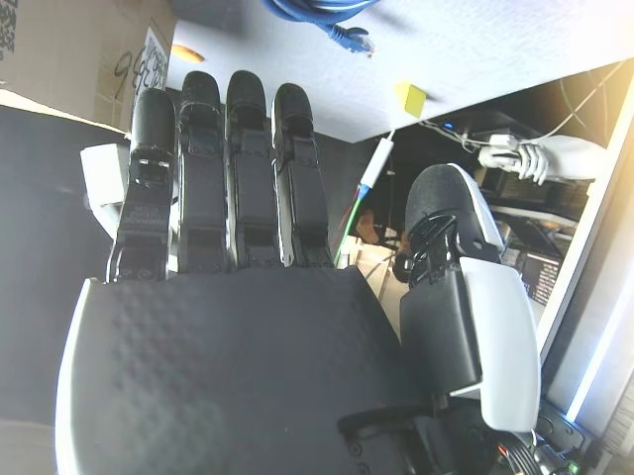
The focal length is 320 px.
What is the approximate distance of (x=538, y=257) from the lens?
1.517 metres

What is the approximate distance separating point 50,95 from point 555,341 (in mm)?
533

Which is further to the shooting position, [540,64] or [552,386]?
[552,386]

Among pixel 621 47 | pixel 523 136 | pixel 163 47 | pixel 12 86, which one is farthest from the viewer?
pixel 523 136

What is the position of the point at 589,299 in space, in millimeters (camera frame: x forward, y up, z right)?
(355, -52, 319)

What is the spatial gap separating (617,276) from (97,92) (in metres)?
0.513

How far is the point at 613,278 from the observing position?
33.4 centimetres

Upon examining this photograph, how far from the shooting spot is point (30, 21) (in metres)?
0.136

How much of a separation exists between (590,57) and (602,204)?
9.00 inches

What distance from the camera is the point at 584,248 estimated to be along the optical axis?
1.218 ft

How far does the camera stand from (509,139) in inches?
31.28

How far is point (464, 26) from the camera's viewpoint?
0.216 meters

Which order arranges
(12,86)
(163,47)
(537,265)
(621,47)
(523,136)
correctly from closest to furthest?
1. (12,86)
2. (621,47)
3. (163,47)
4. (523,136)
5. (537,265)

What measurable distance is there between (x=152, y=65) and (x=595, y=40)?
34.5 centimetres

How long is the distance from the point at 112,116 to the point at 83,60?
5.3 cm

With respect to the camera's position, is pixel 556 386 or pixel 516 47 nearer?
pixel 516 47

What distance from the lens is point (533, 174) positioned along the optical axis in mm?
824

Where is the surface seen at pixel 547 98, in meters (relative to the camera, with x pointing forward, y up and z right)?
(0.734, 0.380, 0.556)

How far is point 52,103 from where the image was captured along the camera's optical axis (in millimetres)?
164

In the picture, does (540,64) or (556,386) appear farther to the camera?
(556,386)

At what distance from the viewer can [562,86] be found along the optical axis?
2.319ft

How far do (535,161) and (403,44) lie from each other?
0.742m

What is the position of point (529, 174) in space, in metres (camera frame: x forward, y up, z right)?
(0.827, 0.216, 0.567)
